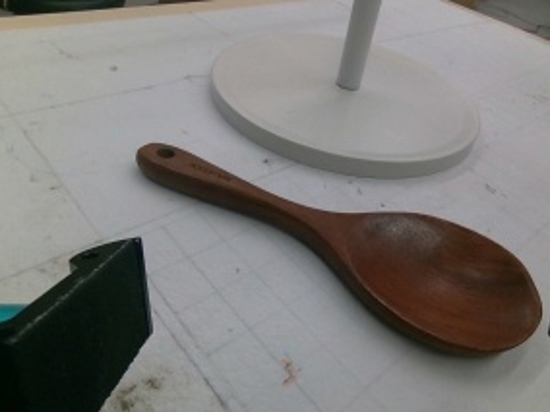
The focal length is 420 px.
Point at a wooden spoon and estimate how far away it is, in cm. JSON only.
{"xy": [427, 271], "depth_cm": 19.5}
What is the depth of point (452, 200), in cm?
25.8
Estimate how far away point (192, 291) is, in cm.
17.8
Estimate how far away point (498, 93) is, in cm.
40.0
